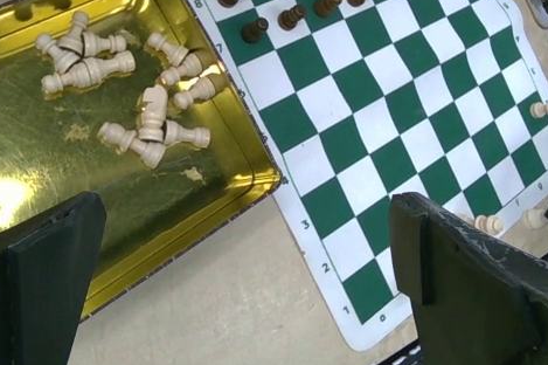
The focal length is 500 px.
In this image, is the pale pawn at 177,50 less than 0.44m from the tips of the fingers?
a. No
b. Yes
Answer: b
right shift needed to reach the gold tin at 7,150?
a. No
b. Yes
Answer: a
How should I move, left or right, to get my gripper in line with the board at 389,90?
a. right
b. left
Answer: a
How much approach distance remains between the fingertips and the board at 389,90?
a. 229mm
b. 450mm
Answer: a
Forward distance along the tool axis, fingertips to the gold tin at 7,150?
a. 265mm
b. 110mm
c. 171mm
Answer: b
